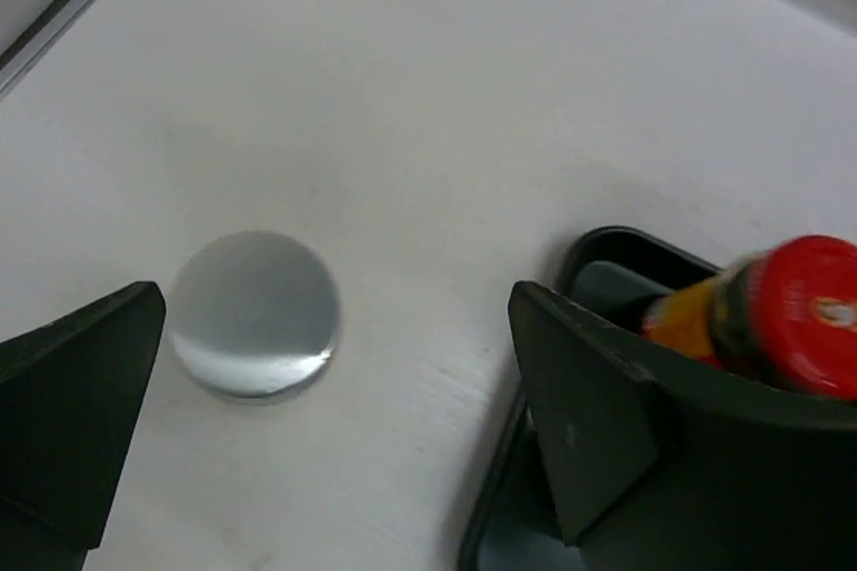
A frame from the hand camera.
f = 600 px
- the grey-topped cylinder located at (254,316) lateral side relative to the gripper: left
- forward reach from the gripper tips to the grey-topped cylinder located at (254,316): 0.10 meters
